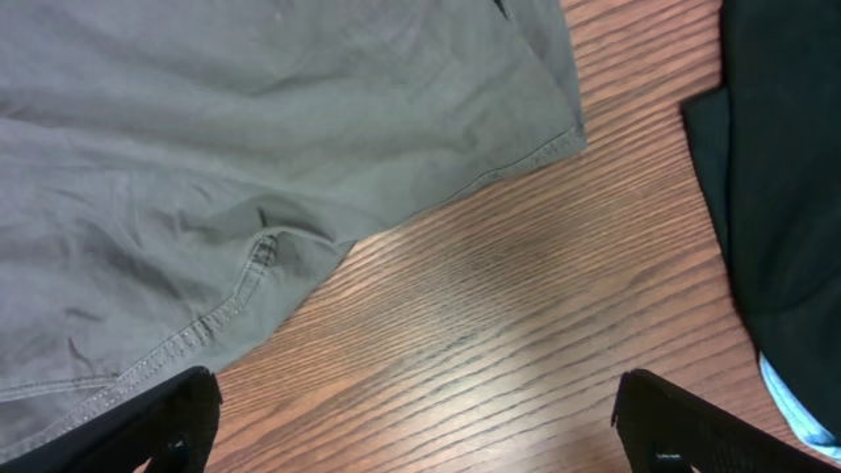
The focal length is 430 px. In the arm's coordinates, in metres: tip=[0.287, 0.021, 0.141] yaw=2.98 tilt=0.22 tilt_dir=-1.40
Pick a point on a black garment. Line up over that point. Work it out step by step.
Black garment: at (764, 124)
Where the gripper would land: (437, 238)
Gap right in the picture ≈ 0.157 m
Gap up in the picture ≈ 0.064 m
Picture right, in the arm's axes = (cos(yaw), sin(yaw)) = (cos(2.98), sin(2.98)) = (-0.987, 0.161)
Picture up, in the arm's axes = (-sin(yaw), cos(yaw)) = (-0.161, -0.987)
Move = gap right · picture right + gap up · picture up = 0.157 · (-0.987, 0.161) + 0.064 · (-0.161, -0.987) = (-0.165, -0.038) m
New position = tip + move = (0.287, 0.021) + (-0.165, -0.038) = (0.122, -0.017) m
Distance to move = √((-0.165)² + (-0.038)²) = 0.169 m
Lined up before the move (within 0.02 m)? 0.169 ≥ 0.02, so no
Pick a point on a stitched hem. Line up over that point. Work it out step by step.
Stitched hem: at (197, 335)
Where the gripper would land: (437, 238)
Gap right in the picture ≈ -0.153 m
Gap up in the picture ≈ -0.069 m
Picture right, in the arm's axes = (cos(yaw), sin(yaw)) = (cos(2.98), sin(2.98)) = (-0.987, 0.161)
Picture up, in the arm's axes = (-sin(yaw), cos(yaw)) = (-0.161, -0.987)
Move = gap right · picture right + gap up · picture up = -0.153 · (-0.987, 0.161) + (-0.069) · (-0.161, -0.987) = (0.162, 0.043) m
New position = tip + move = (0.287, 0.021) + (0.162, 0.043) = (0.449, 0.064) m
Distance to move = √(0.162² + 0.043²) = 0.168 m
Lined up before the move (within 0.02 m)? 0.168 ≥ 0.02, so no
